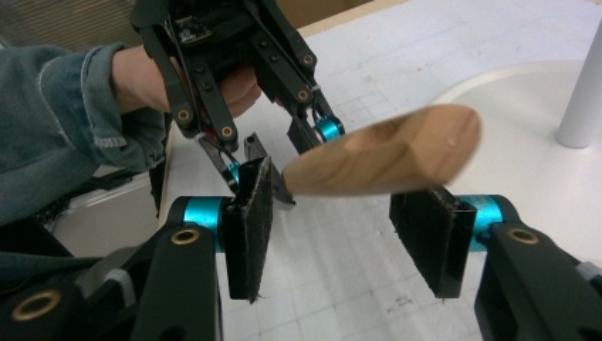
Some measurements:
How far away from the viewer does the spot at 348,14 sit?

approximately 542 millimetres

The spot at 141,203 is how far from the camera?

approximately 1339 millimetres

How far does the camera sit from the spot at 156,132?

approximately 299 millimetres

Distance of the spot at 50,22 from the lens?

approximately 2111 millimetres

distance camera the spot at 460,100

approximately 269 millimetres

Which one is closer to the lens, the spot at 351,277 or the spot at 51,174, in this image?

the spot at 351,277

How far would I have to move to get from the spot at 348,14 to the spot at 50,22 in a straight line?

approximately 2509 millimetres

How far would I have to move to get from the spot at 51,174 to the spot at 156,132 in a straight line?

approximately 108 millimetres

